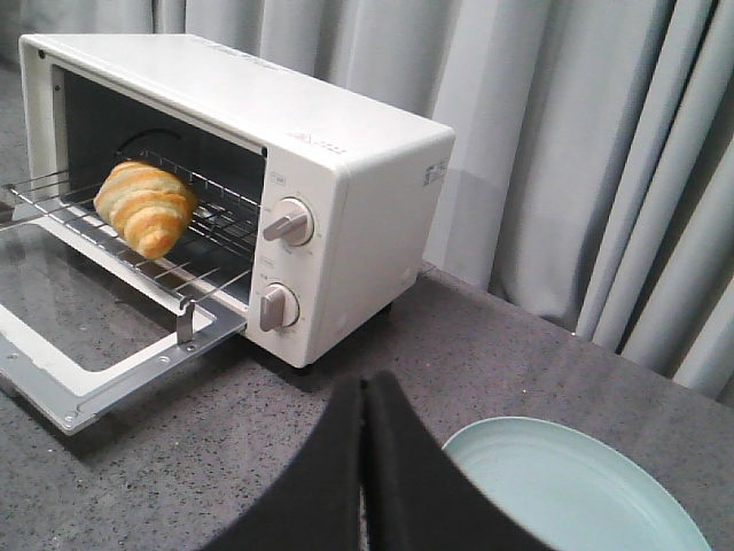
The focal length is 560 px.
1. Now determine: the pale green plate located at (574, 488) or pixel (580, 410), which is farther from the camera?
pixel (580, 410)
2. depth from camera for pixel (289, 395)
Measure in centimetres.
47.2 centimeters
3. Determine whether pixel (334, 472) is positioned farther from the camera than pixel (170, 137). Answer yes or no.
no
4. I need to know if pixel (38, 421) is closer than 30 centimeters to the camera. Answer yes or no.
no
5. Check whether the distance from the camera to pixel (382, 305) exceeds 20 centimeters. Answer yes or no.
yes
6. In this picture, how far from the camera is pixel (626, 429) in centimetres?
52.1 centimeters
